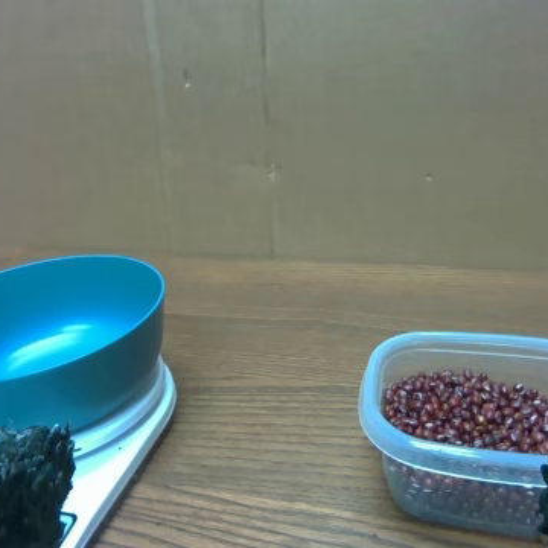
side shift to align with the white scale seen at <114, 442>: 133 mm left
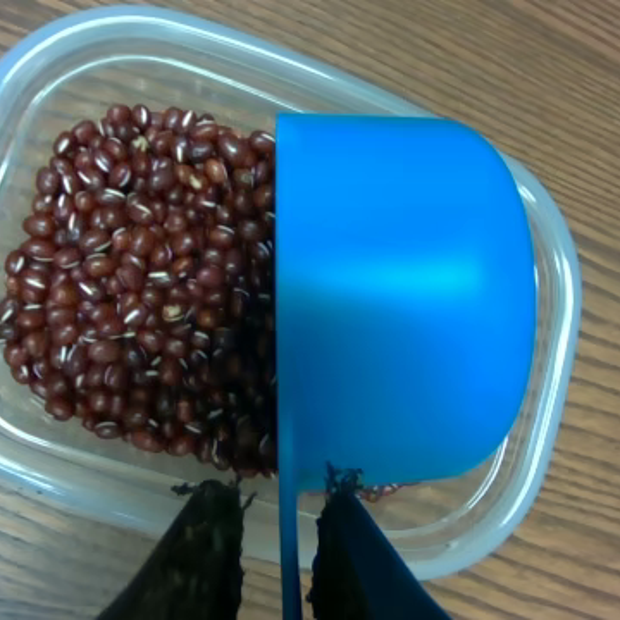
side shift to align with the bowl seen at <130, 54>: 38 mm left
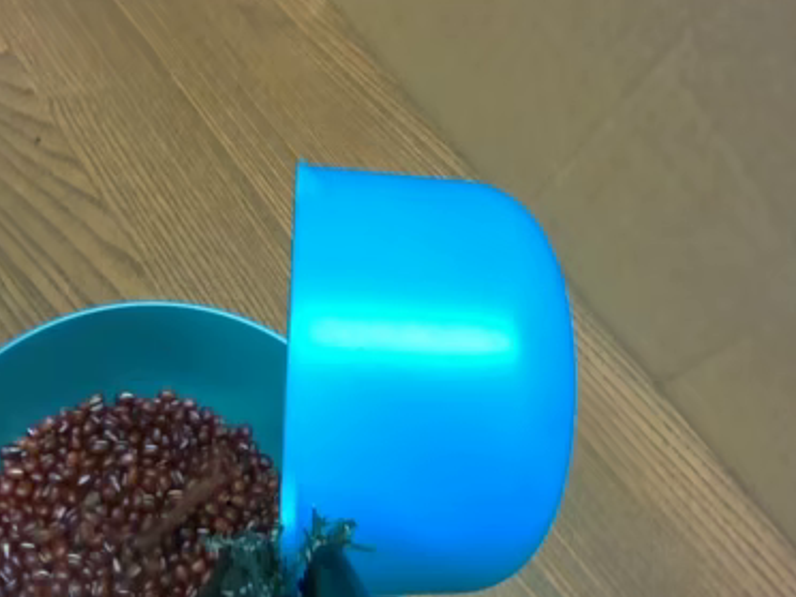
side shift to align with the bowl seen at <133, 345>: 68 mm left
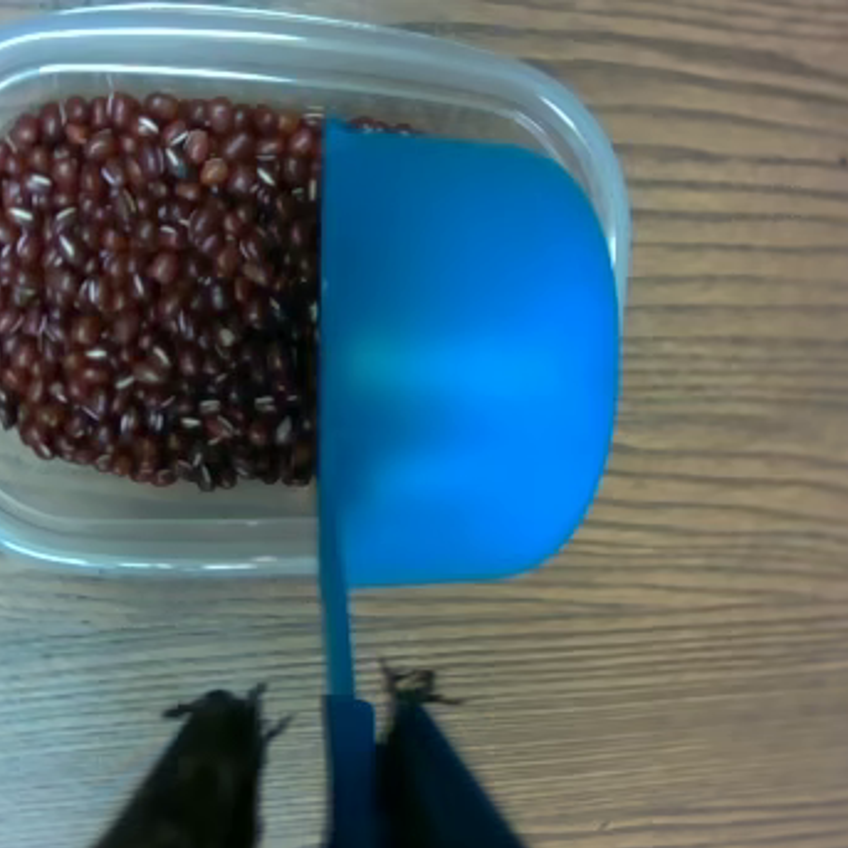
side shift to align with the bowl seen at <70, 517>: 60 mm left
